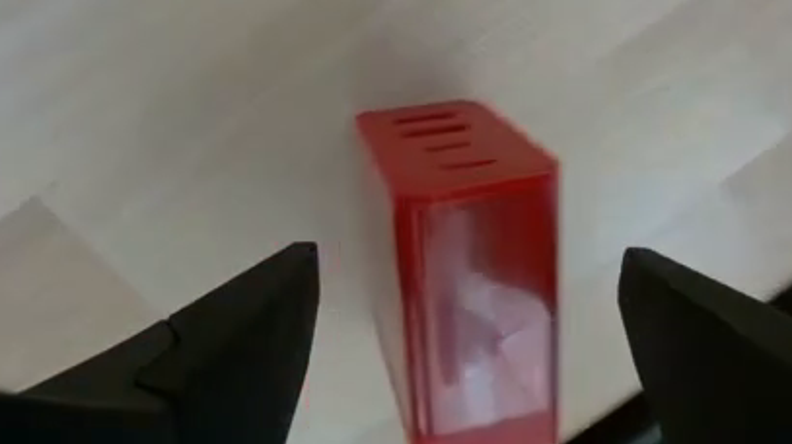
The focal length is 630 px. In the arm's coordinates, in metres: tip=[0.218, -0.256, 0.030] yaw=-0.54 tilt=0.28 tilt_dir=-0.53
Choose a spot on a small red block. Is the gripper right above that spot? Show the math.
Small red block: at (464, 283)
Going straight down, the gripper lands at: (466, 271)
Error right in the picture: about -0.003 m
Error up in the picture: about 0.003 m
Picture right, in the arm's axes = (cos(yaw), sin(yaw)) = (cos(-0.54), sin(-0.54)) = (0.858, -0.514)
Picture up, in the arm's axes = (-sin(yaw), cos(yaw)) = (0.514, 0.858)
Move = error right * picture right + error up * picture up = -0.003 * (0.858, -0.514) + 0.003 * (0.514, 0.858) = (-0.001, 0.004) m
Goal = tip + move = (0.218, -0.256) + (-0.001, 0.004) = (0.217, -0.252) m
Length of the move = sqrt((-0.001)^2 + 0.004^2) = 0.004 m
Lined up (within 0.02 m)? 0.004 < 0.02, so yes
